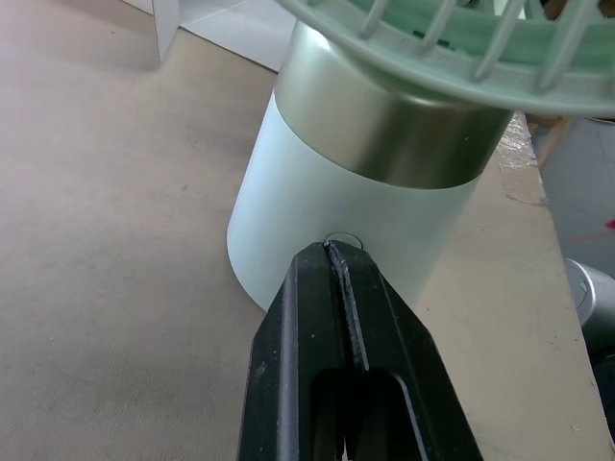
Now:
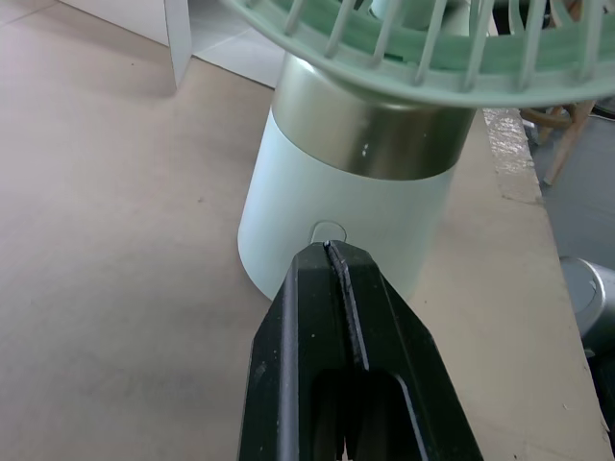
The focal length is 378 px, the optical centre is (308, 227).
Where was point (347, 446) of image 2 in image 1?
on the gripper
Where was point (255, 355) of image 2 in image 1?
on the gripper
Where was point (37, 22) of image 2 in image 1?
out of view
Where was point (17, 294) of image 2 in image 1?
out of view
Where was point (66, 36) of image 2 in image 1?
out of view
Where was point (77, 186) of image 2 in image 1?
out of view
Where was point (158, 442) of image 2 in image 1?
out of view
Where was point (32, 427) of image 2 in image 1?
out of view
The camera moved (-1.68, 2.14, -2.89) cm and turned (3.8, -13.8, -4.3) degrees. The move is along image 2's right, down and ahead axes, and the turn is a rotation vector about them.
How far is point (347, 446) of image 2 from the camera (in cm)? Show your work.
Match in image 1: it moves with the camera, so can't triangulate
Estimated depth ≈ 6.5 cm
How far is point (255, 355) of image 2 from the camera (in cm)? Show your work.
Match in image 1: it moves with the camera, so can't triangulate
Estimated depth ≈ 6.5 cm
